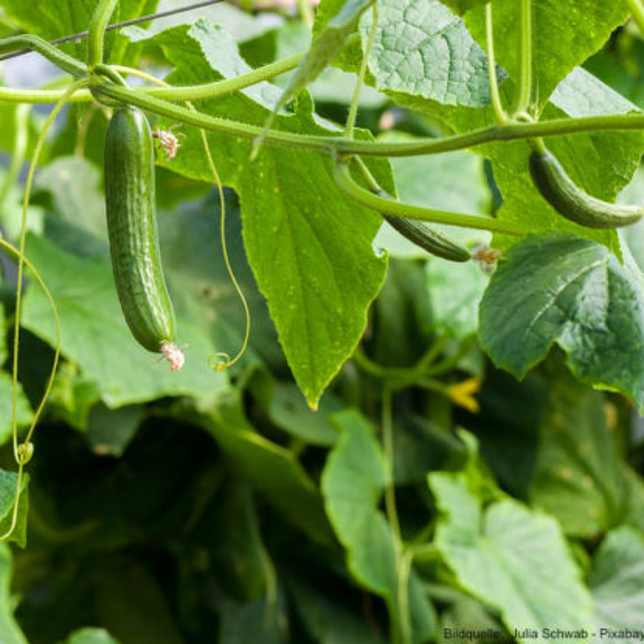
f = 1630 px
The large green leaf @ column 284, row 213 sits 95 cm from the camera.
